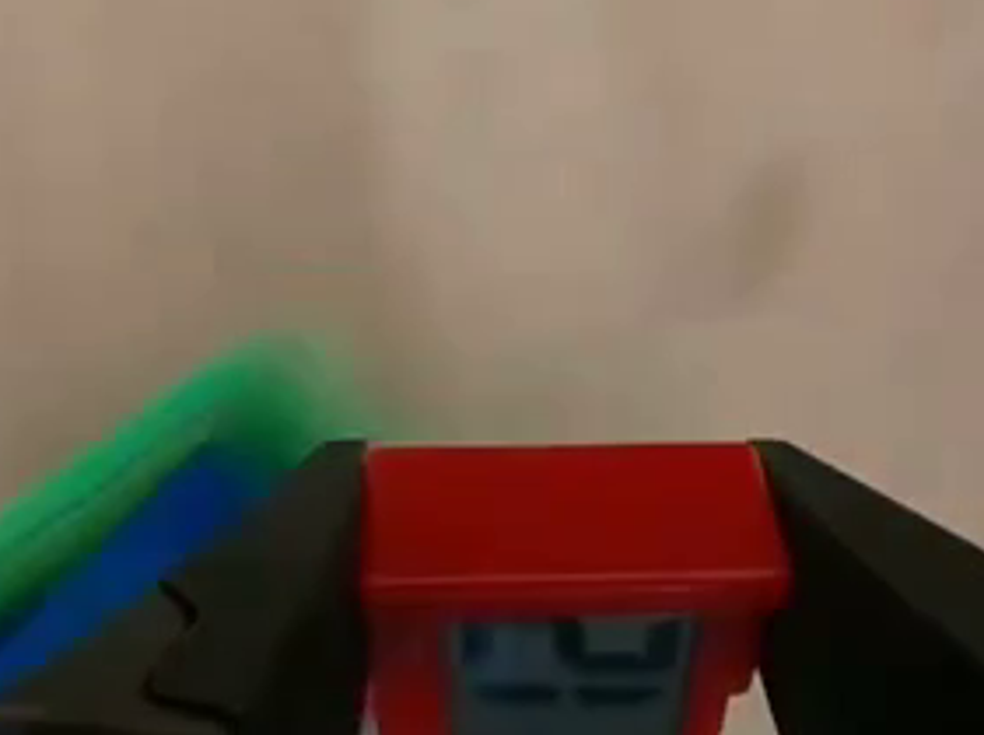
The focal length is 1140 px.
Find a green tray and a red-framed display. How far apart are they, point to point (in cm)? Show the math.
Green tray: pixel (264, 404), depth ≈ 21.0 cm
Red-framed display: pixel (572, 568), depth ≈ 8.5 cm
Offset across the image ≈ 4.3 cm
Depth offset = 21.0 - 8.5 = 12.5 cm
Straight-line distance = √(offset across the image² + depth offset²) = √(4.3² + 12.5²) = 13.2 cm
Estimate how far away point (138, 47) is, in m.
0.207
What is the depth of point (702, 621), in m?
0.087
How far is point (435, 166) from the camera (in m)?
0.211
